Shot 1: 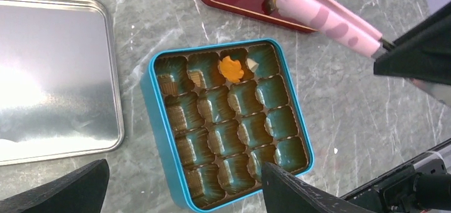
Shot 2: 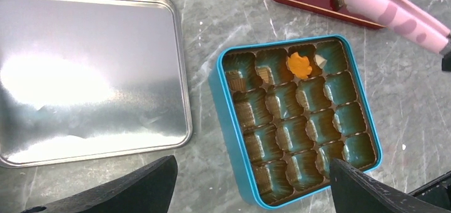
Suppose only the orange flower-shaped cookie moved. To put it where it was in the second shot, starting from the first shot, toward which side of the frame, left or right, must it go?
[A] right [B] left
[A]
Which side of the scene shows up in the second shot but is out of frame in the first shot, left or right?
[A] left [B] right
[A]
